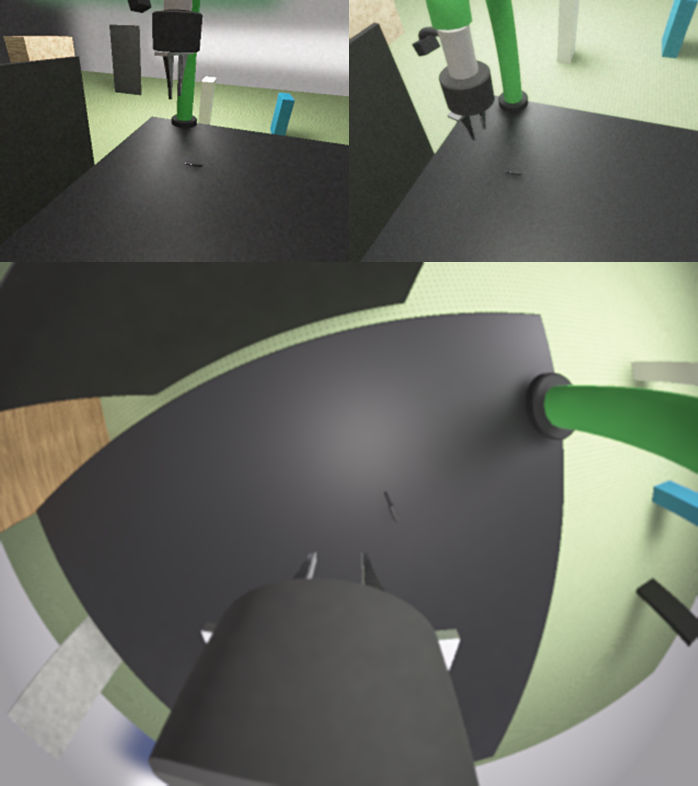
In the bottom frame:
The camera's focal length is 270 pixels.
Q: Depth reading at the plug @ [391, 507]?
a: 0.324 meters
b: 0.160 meters
c: 0.656 meters
d: 1.330 meters
A: a
Q: Need depth of the surface at [500, 645] from the camera.
a: 0.430 meters
b: 0.260 meters
A: a
Q: Find the depth of the surface at [264, 495].
a: 0.181 meters
b: 0.329 meters
c: 0.601 meters
d: 1.096 meters
A: b
Q: Give me the direct distance from the plug @ [391, 507] to the surface at [264, 495].
a: 0.338 meters
b: 0.159 meters
A: b
Q: in the picture how much farther away the surface at [641, 587] is than the surface at [596, 361]
a: 0.487 meters
b: 0.230 meters
A: a
